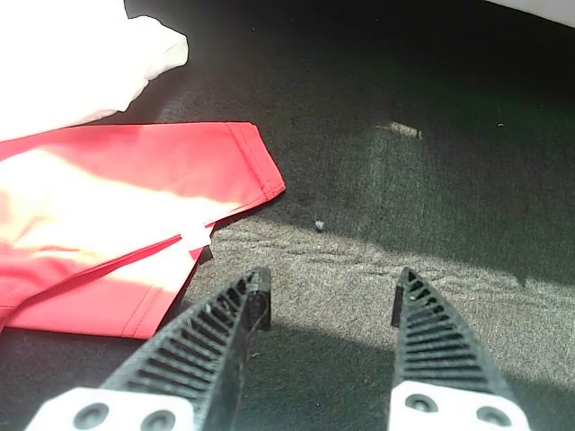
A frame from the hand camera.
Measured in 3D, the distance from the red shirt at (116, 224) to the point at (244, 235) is nine centimetres.
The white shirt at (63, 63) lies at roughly thirty-one centimetres from the camera.
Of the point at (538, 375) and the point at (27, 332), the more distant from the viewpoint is the point at (538, 375).
